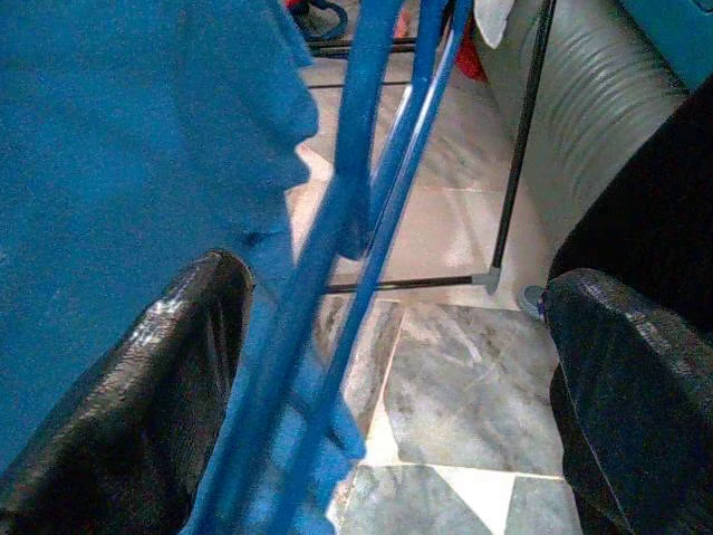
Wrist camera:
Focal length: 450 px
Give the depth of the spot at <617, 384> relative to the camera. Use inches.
3.0 in
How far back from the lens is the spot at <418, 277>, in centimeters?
91.6 cm
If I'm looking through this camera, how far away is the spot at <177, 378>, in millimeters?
65 mm
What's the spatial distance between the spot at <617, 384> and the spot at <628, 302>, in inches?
0.5 in
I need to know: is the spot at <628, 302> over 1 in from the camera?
Yes
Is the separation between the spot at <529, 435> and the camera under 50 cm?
No
